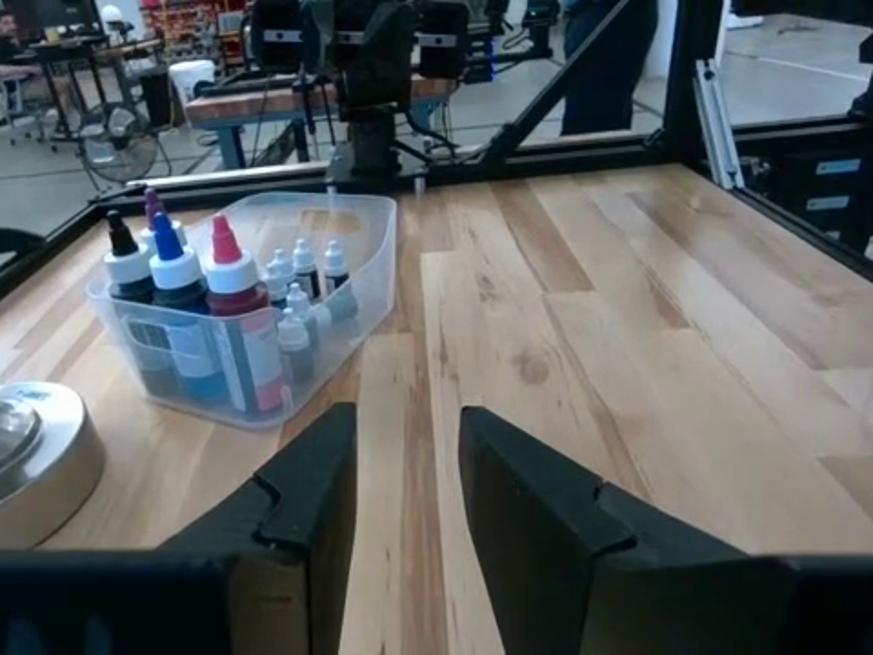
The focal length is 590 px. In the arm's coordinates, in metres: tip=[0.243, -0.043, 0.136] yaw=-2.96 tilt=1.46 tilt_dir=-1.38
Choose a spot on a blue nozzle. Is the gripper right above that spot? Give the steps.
Blue nozzle: pixel (168, 244)
Spot straight below the gripper: below the image
Offset right in the image ≈ -0.124 m
Offset up in the image ≈ 0.232 m
Image right, in the arm's axes = (cos(yaw), sin(yaw)) = (cos(-2.96), sin(-2.96)) = (-0.984, -0.181)
Image up, in the arm's axes = (-sin(yaw), cos(yaw)) = (0.181, -0.984)
Move = offset right × image right + offset up × image up = -0.124 × (-0.984, -0.181) + 0.232 × (0.181, -0.984) = (0.164, -0.206) m
New position = tip + move = (0.243, -0.043) + (0.164, -0.206) = (0.407, -0.249) m
Length of the move = √(0.164² + (-0.206)²) = 0.263 m
Lined up (within 0.02 m)? 0.263 ≥ 0.02, so no
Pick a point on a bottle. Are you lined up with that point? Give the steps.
Bottle: pixel (180, 284)
Spot straight below the gripper: below the image
Offset right in the image ≈ -0.120 m
Offset up in the image ≈ 0.223 m
Image right, in the arm's axes = (cos(yaw), sin(yaw)) = (cos(-2.96), sin(-2.96)) = (-0.984, -0.181)
Image up, in the arm's axes = (-sin(yaw), cos(yaw)) = (0.181, -0.984)
Move = offset right × image right + offset up × image up = -0.120 × (-0.984, -0.181) + 0.223 × (0.181, -0.984) = (0.158, -0.198) m
New position = tip + move = (0.243, -0.043) + (0.158, -0.198) = (0.401, -0.241) m
Length of the move = √(0.158² + (-0.198)²) = 0.253 m
Lined up (within 0.02 m)? 0.253 ≥ 0.02, so no
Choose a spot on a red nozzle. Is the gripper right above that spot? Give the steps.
Red nozzle: pixel (224, 246)
Spot straight below the gripper: below the image
Offset right in the image ≈ -0.090 m
Offset up in the image ≈ 0.224 m
Image right, in the arm's axes = (cos(yaw), sin(yaw)) = (cos(-2.96), sin(-2.96)) = (-0.984, -0.181)
Image up, in the arm's axes = (-sin(yaw), cos(yaw)) = (0.181, -0.984)
Move = offset right × image right + offset up × image up = -0.090 × (-0.984, -0.181) + 0.224 × (0.181, -0.984) = (0.129, -0.204) m
New position = tip + move = (0.243, -0.043) + (0.129, -0.204) = (0.372, -0.247) m
Length of the move = √(0.129² + (-0.204)²) = 0.241 m
Lined up (within 0.02 m)? 0.241 ≥ 0.02, so no
